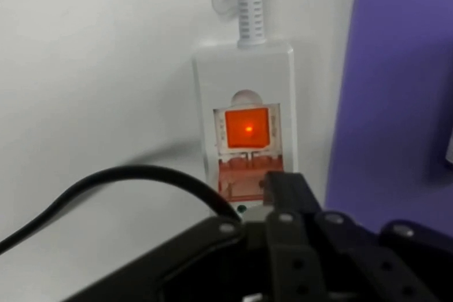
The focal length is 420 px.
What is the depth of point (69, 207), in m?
0.277
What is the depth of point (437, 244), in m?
0.114
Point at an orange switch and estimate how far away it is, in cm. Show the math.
Pixel: (247, 127)
Endpoints: (225, 130), (269, 127)
Size in the image = √((269 − 225)² + (130 − 127)²) = 44 px
True size ≈ 2.2 cm
Depth = focal length × true size / size in the image = 420 × 2.2 / 44 = 21.0 cm
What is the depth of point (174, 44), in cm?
23.8
